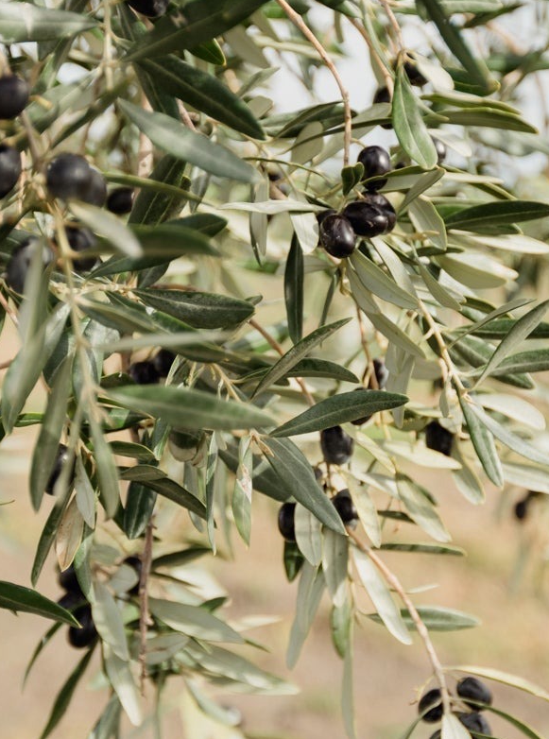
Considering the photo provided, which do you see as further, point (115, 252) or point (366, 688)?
point (366, 688)

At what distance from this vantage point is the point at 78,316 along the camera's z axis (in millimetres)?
490

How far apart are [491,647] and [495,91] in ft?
13.1

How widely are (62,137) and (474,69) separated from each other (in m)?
0.20

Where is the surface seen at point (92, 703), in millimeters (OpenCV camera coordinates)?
(-616, 1124, 3987)

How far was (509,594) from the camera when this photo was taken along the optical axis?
1256 mm

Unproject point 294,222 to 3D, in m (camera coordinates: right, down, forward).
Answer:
(0.01, -0.09, 0.66)

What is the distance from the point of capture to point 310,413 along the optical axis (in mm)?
665

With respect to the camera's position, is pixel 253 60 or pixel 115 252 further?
pixel 253 60

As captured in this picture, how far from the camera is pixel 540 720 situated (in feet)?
13.4

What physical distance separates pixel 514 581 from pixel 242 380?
64 centimetres

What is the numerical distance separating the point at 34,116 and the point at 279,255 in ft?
1.48

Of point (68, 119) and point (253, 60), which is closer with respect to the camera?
point (68, 119)

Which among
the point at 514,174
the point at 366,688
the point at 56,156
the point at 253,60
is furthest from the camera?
the point at 366,688

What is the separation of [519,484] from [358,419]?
0.21 meters

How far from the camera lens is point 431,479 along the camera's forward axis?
19.4ft

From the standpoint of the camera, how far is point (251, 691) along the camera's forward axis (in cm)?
93

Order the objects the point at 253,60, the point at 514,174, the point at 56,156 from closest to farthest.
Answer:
1. the point at 56,156
2. the point at 253,60
3. the point at 514,174

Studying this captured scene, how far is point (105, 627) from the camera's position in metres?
0.73

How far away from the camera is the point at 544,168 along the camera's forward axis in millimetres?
1248

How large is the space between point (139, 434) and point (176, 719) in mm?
2258

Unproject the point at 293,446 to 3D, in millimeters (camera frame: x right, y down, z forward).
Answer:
(11, 43, 661)

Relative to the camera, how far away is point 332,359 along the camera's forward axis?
3.20 ft
